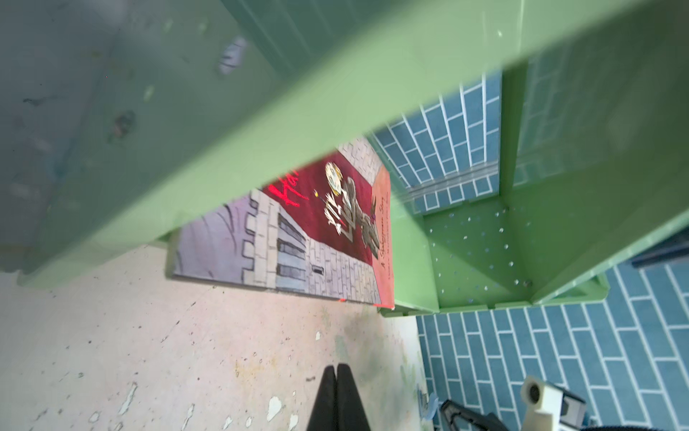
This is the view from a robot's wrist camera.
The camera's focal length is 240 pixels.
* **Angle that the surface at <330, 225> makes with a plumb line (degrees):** 86
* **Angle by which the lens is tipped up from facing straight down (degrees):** 64
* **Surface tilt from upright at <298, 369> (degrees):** 90
